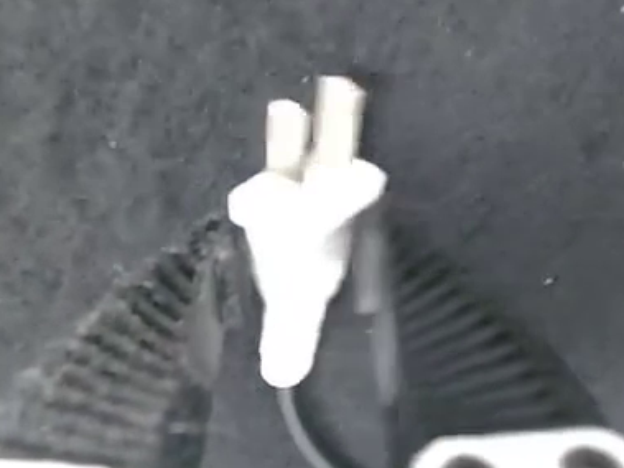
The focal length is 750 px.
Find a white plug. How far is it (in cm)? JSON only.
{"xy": [295, 208], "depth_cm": 11.3}
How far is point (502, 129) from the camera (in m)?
0.12
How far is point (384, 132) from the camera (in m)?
0.12
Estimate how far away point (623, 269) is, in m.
0.13
